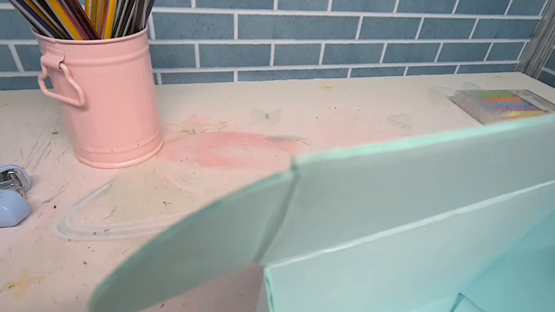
Compared to the pink metal bucket located at column 98, row 72, does the paper box located at column 413, row 243 lie to the left or the right in this wrist-camera image?
right

With respect to the pink metal bucket located at column 98, row 72, where is the paper box located at column 413, row 243 in depth from the camera: farther or closer?
closer

If someone slid the paper box located at column 413, row 243 over to the pink metal bucket located at column 98, row 72, would it travel up or down in the frame?
up

